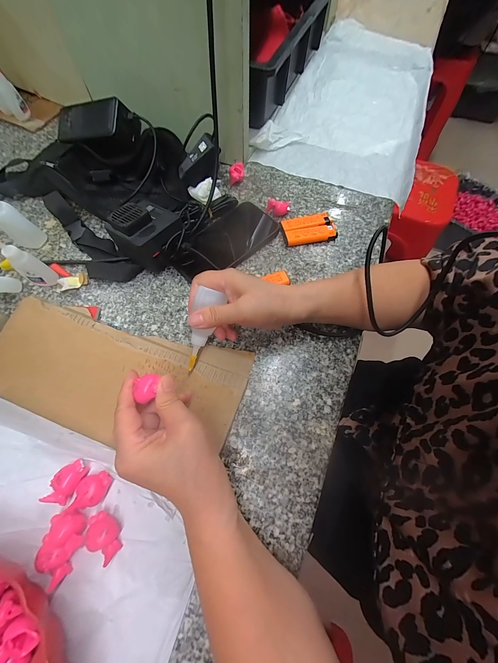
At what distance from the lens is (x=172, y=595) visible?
0.689 ft

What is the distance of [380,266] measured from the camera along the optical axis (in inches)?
12.13

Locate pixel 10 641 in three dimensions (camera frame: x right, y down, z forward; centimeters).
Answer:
(-17.2, 22.5, 17.8)

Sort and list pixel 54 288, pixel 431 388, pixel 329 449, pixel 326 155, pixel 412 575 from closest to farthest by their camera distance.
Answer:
pixel 412 575
pixel 431 388
pixel 329 449
pixel 54 288
pixel 326 155

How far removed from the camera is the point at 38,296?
334mm

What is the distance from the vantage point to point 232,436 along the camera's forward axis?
272 millimetres

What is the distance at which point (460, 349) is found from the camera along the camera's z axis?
24.4 cm

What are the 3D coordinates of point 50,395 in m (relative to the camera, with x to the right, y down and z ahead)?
(-0.218, 0.071, 0.271)

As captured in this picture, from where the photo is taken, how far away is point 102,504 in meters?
0.23

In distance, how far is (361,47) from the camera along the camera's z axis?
2.167 ft

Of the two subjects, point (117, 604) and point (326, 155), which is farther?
point (326, 155)

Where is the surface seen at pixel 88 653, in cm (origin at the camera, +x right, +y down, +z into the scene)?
(-12.6, 25.4, 19.4)

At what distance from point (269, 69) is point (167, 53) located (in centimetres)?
14.8

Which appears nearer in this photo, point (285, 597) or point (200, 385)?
point (285, 597)

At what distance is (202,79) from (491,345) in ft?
1.63

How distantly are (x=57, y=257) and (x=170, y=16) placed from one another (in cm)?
34.8

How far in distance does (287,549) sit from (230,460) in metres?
0.09

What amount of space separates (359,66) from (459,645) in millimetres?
973

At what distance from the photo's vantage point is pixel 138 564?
0.22 m

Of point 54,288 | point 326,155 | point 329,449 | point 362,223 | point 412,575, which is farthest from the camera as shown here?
point 326,155

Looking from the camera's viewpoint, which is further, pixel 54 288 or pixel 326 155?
pixel 326 155

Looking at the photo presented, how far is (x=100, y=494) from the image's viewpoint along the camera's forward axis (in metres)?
0.22

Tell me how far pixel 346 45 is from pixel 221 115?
1.845 ft
